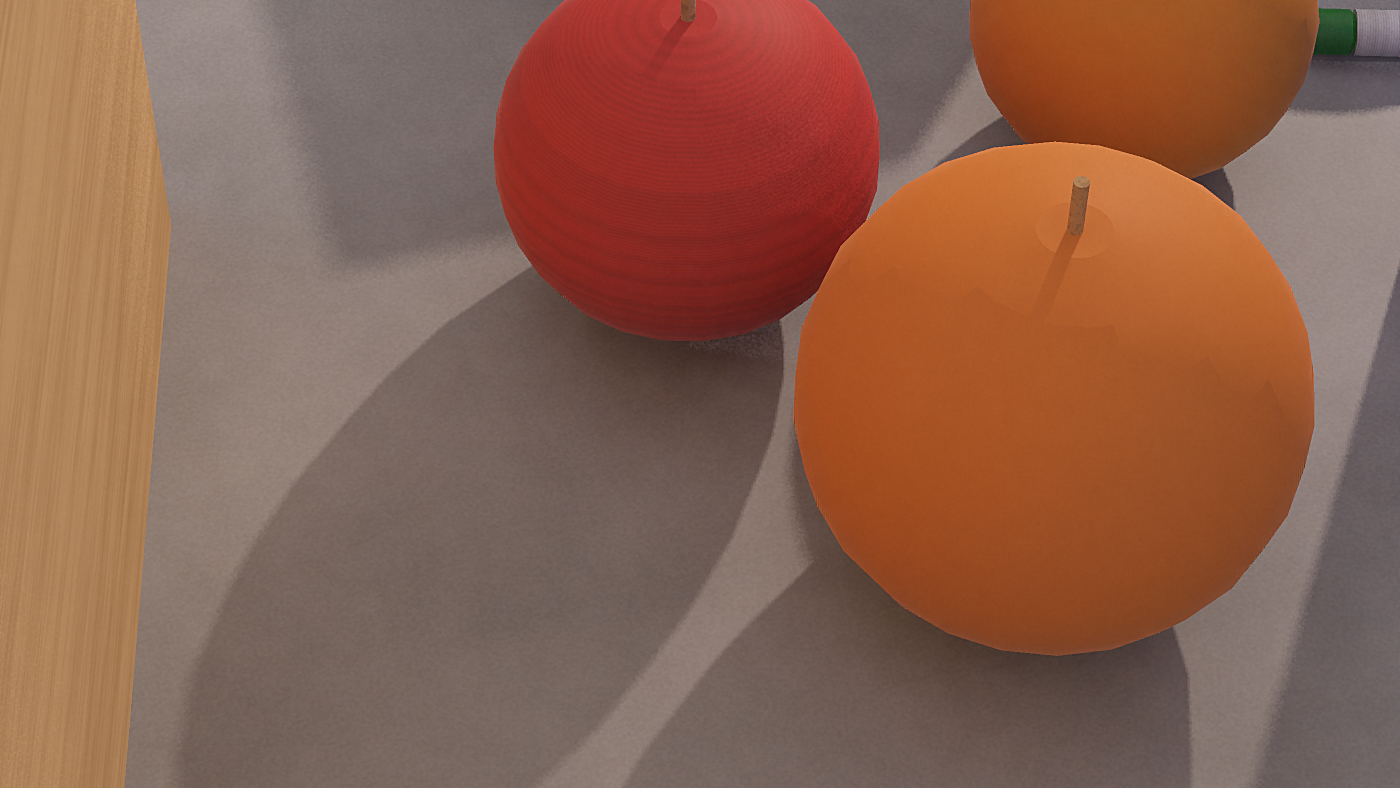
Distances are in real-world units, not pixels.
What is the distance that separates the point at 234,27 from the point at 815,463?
0.184 meters

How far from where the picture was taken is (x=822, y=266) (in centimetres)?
55.2

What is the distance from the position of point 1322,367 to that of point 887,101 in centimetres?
10.1

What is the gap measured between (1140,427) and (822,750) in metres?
0.080

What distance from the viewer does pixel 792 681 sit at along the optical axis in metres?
0.527

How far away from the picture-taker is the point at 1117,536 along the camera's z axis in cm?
48.3

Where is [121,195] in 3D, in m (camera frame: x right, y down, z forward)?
(-0.095, -0.033, 0.529)

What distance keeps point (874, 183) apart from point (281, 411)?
11.1 cm

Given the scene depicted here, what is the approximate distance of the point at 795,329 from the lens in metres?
0.579

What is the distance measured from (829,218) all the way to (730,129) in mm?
25

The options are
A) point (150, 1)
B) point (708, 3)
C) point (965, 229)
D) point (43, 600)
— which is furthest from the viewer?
point (150, 1)

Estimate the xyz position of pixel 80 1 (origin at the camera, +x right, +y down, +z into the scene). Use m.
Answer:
(-0.094, -0.060, 0.490)

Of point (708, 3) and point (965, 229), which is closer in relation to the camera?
point (965, 229)

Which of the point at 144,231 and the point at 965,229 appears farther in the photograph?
the point at 144,231

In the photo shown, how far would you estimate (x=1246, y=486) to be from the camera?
489 mm

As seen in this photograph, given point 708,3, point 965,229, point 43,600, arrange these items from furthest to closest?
point 708,3, point 965,229, point 43,600

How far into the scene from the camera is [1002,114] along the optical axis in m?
0.595

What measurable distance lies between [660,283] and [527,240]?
0.027m

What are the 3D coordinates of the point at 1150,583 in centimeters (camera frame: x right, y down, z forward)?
(6.8, 2.9, 49.0)

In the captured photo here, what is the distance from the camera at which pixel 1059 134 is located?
0.579 m

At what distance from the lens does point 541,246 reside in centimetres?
55.0

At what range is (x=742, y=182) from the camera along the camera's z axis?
1.749 ft
